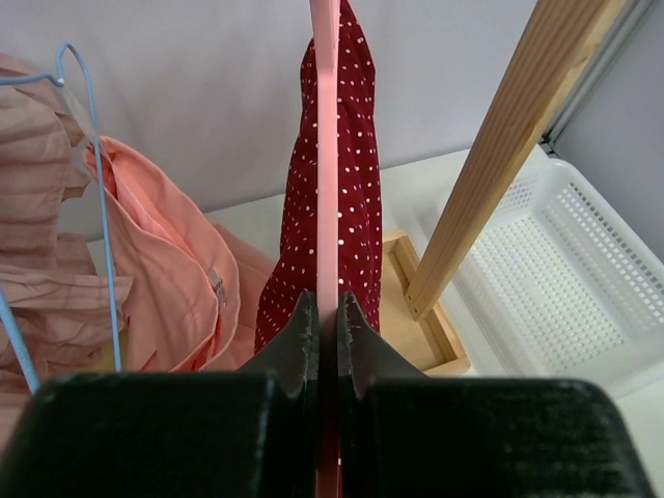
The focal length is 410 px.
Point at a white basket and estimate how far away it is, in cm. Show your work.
Location: (558, 282)
Opposite edges: (498, 357), (635, 234)
Apparent span = sqrt((635 - 498)**2 + (357 - 234)**2) = 184 px
True span ~ 28.1 cm
Distance = focal length * true span / apparent span = 410 * 28.1 / 184 = 62.6 cm
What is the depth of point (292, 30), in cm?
49.4
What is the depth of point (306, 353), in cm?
8.8
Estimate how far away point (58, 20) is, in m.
0.401
